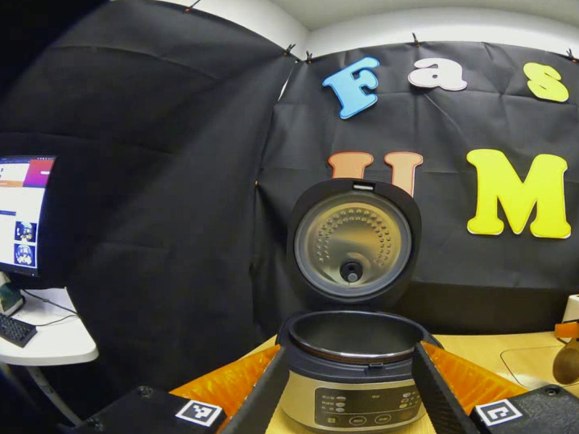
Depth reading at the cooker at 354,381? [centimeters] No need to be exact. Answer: From where the picture was taken, the cooker at 354,381 is about 18 centimeters away.
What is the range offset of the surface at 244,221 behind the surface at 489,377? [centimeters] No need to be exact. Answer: The distance from the camera to the surface at 244,221 exceeds that to the surface at 489,377 by 83 centimeters.
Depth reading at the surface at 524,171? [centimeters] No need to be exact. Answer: The distance between the lens and the surface at 524,171 is 49 centimeters.
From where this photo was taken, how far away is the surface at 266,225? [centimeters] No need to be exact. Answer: The distance between the lens and the surface at 266,225 is 90 centimeters.
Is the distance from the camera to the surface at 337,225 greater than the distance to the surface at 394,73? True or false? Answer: False
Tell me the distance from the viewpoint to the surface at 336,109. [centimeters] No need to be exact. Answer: The surface at 336,109 has a depth from the camera of 92 centimeters.
